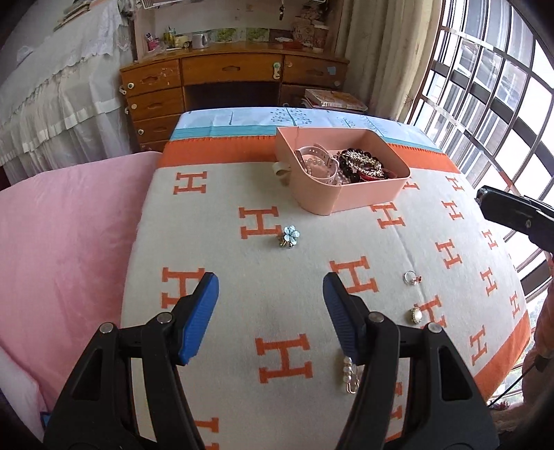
Input: Need depth of the pearl pin at (350, 376) from the camera.
Output: The depth is 14.0 centimetres.
Input: Quick one: depth of the box at (345, 197)?
Output: Estimated at 23.8 centimetres.
Input: At what distance from the camera does the pearl brooch at (415, 315) appear?
Output: About 17.1 centimetres from the camera.
Input: From this vantage point, how far off is pixel (275, 44)?
Output: The depth is 98.4 centimetres.
Input: What's the range from the camera to pixel (365, 80)?
Output: 80.4 centimetres or so.
Input: distance from camera to pixel (117, 355)?
Output: The camera is 4.9 centimetres from pixel (117, 355).
Input: Could you estimate how much farther pixel (348, 246) is from the camera than pixel (268, 352)?
Output: By about 7.2 centimetres.
